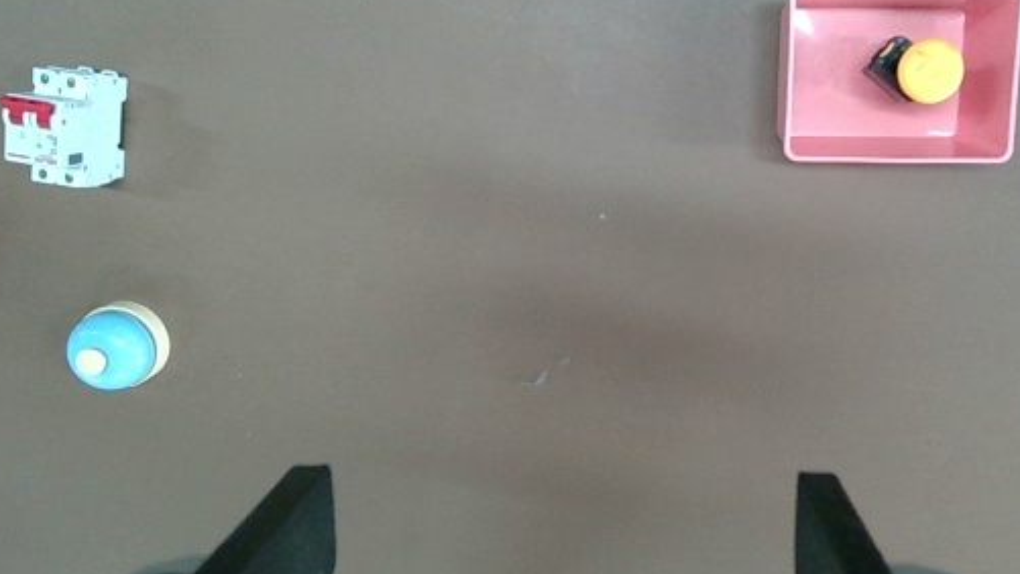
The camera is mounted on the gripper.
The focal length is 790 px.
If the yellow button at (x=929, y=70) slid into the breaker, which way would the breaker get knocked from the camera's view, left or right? Left.
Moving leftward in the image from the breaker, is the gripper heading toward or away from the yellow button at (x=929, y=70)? Away from.
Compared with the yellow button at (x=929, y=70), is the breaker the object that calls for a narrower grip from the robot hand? No.
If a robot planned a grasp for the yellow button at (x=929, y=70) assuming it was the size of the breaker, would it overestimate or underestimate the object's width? Overestimate.
